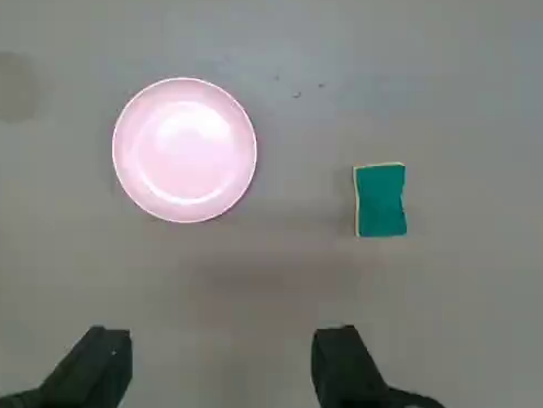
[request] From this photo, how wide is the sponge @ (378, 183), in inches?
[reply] ~2.5 inches
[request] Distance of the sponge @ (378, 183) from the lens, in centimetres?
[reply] ~59.4 centimetres
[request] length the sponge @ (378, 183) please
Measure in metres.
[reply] ~0.103 metres
